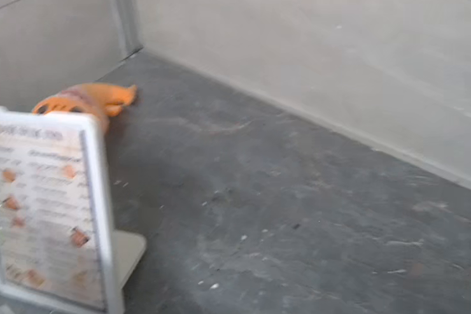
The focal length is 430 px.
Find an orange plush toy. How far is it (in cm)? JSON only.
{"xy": [65, 99], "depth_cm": 65.2}
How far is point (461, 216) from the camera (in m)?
0.485
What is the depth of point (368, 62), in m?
0.574
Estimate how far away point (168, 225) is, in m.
0.547
